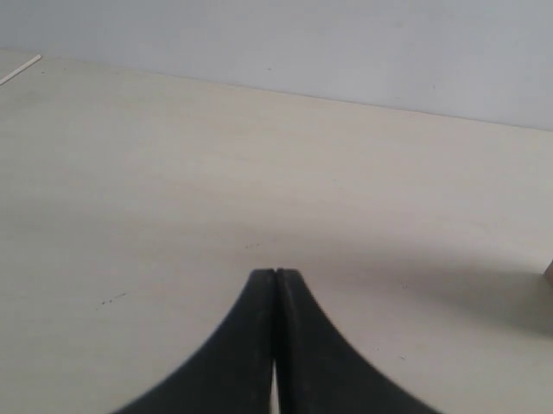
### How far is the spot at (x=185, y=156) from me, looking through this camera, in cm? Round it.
Approx. 49 centimeters.

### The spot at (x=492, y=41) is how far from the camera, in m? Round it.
Approx. 0.60 meters.

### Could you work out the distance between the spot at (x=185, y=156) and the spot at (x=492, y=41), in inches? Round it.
Approx. 18 inches.

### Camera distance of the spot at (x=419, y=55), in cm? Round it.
Approx. 62 centimeters.

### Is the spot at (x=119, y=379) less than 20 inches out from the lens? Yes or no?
Yes.

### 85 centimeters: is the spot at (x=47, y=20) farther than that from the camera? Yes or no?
No.

